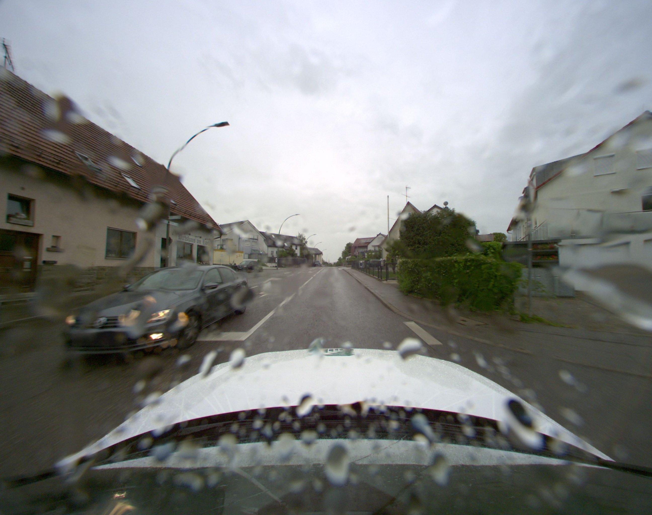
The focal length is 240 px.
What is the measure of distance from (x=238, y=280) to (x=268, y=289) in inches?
232

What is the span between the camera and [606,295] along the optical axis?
938cm

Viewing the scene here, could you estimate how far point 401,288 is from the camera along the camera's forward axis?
9.66 metres

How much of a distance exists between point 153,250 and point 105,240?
319cm

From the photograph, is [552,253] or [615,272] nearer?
[552,253]

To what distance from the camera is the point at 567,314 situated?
249 inches

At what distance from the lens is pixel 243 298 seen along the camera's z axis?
282 inches

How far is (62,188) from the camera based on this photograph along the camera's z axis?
33.1ft

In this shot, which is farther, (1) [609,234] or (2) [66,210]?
(1) [609,234]

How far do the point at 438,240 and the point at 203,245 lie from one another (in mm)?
18723

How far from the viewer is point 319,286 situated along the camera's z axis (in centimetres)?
1360

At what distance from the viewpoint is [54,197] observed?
9813mm

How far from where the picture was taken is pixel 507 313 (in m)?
5.82

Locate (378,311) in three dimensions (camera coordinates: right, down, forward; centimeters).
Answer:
(135, 153, 685)

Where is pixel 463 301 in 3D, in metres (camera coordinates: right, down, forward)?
(3.66, 1.23, 6.71)

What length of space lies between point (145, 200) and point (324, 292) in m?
11.7

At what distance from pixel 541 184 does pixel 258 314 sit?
20.1 metres

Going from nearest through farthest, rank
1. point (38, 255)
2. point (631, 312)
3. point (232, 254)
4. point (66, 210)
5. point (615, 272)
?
point (631, 312), point (38, 255), point (66, 210), point (615, 272), point (232, 254)

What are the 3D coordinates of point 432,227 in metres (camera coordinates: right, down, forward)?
(4.52, -1.24, 10.82)

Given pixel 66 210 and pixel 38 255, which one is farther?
pixel 66 210

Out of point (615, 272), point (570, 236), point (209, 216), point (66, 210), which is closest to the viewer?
point (66, 210)

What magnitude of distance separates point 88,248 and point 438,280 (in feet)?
48.7

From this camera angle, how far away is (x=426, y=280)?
319 inches
